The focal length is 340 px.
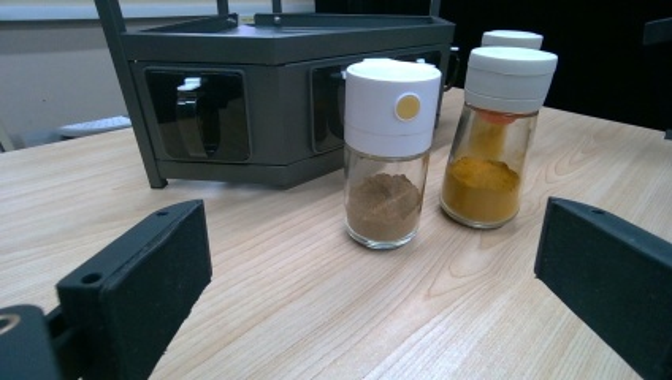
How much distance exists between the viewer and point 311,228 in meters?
0.288

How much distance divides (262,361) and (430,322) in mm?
100

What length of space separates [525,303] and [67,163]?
48.0cm

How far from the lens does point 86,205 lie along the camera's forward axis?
0.319 meters

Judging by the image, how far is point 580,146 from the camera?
454 millimetres

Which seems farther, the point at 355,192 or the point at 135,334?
the point at 355,192

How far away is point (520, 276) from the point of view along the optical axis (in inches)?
9.51

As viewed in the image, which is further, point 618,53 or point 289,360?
point 618,53

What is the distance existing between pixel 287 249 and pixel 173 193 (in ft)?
0.493

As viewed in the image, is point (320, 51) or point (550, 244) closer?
point (550, 244)

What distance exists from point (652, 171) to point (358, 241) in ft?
1.218

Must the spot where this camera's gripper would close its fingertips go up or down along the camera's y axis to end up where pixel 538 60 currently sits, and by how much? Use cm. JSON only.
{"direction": "up", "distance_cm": 9.1}

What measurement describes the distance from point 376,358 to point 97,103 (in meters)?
1.608

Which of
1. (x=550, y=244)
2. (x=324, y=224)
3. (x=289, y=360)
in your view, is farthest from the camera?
(x=324, y=224)

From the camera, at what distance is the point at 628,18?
29.41 inches

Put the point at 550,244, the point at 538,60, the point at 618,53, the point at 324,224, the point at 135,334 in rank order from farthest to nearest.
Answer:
1. the point at 618,53
2. the point at 324,224
3. the point at 538,60
4. the point at 550,244
5. the point at 135,334

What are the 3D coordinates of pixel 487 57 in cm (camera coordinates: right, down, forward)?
(10.5, -9.1, 23.4)

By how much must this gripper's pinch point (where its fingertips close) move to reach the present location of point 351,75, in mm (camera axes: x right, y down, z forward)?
(0, -78, 100)

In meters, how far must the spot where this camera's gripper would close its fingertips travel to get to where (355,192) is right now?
0.135

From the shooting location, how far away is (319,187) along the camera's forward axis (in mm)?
350

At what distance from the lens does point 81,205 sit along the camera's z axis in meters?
0.319

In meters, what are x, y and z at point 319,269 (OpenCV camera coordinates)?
(-0.011, 0.057, 0.244)

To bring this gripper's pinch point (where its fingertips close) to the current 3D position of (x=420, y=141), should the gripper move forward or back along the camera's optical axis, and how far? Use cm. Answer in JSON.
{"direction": "forward", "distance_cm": 10.9}

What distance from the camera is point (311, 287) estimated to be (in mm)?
228

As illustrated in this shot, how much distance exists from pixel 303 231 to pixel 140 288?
0.222 metres

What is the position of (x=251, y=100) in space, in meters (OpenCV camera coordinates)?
(-0.072, -0.077, 0.296)

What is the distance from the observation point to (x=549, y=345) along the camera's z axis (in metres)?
0.192
